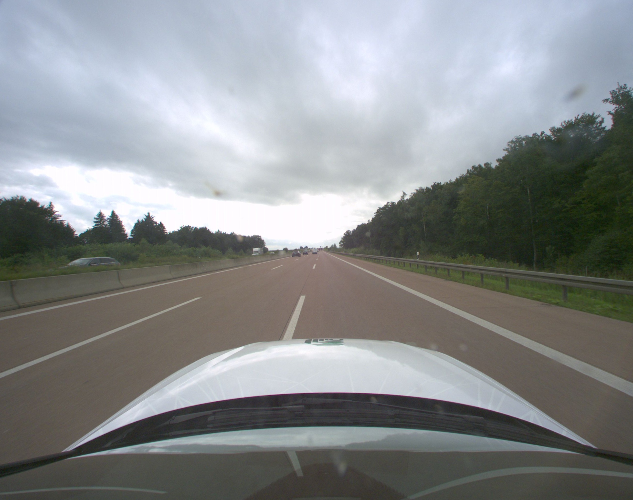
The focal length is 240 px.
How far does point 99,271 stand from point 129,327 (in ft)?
22.8

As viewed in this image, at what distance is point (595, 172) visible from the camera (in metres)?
31.9

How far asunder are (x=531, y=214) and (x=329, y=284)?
57.0 m

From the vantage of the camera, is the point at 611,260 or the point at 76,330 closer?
the point at 76,330

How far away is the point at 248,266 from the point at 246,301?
1811 centimetres

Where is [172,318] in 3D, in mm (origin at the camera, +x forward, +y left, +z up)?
(5472, 3432, -1588)

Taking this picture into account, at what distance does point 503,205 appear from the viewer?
49.1m

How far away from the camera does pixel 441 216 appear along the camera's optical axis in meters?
69.6

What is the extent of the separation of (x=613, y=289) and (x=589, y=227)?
4798 cm

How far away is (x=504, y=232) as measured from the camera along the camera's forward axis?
160 feet

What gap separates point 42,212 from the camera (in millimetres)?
66816

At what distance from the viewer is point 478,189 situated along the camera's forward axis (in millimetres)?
52398

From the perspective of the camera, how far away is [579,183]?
141ft

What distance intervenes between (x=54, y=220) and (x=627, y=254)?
127 metres

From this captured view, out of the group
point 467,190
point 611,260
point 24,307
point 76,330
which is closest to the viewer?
point 76,330

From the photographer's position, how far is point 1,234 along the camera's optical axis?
5364 cm

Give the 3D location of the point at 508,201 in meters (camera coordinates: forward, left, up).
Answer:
(48.36, -38.23, 9.56)

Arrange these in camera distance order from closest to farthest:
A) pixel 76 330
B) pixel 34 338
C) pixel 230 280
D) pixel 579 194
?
pixel 34 338
pixel 76 330
pixel 230 280
pixel 579 194

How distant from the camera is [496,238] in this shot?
56.4 m

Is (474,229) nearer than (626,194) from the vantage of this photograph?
No

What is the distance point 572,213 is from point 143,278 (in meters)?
60.1

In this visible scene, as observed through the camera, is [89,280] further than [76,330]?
Yes

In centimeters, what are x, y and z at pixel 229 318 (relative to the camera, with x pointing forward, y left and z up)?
(532, 204, -156)
